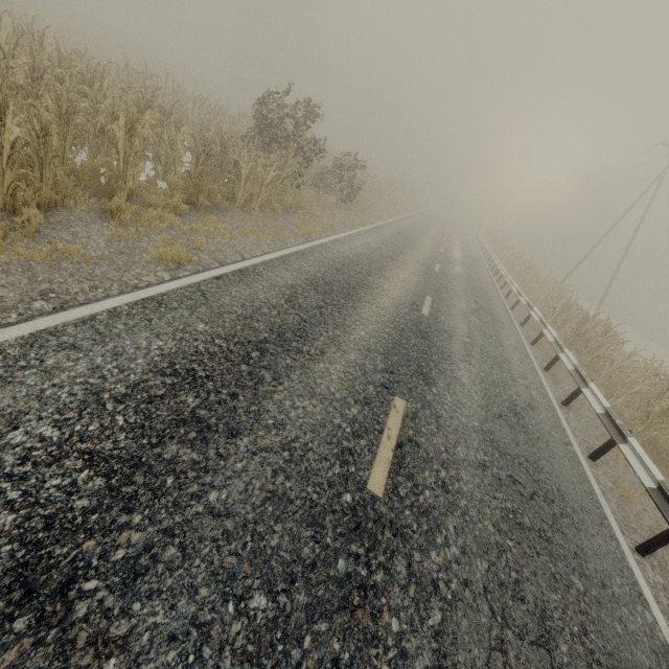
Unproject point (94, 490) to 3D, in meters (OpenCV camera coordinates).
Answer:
(-1.63, 1.06, 2.28)

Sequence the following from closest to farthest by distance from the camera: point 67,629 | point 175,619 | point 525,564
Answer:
point 67,629 → point 175,619 → point 525,564

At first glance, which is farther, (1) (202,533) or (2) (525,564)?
(2) (525,564)

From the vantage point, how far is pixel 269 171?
9.71 m

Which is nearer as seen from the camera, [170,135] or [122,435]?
[122,435]

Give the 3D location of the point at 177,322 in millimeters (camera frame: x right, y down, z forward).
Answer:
(-1940, -148, 4125)

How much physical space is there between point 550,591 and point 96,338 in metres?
5.20

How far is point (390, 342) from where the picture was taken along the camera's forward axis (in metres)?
6.20

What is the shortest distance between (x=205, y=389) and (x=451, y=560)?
2.84 m

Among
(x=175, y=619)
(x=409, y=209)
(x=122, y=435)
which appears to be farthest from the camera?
(x=409, y=209)

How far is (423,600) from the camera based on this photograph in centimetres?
264

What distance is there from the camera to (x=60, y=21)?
25844mm

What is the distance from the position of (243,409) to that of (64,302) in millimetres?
2465

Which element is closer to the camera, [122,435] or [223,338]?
[122,435]

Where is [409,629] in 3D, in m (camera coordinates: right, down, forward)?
(0.54, 2.14, 2.43)

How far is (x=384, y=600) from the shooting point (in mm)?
2506

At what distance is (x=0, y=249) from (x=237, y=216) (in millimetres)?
5265

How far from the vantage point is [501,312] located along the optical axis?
13.3m
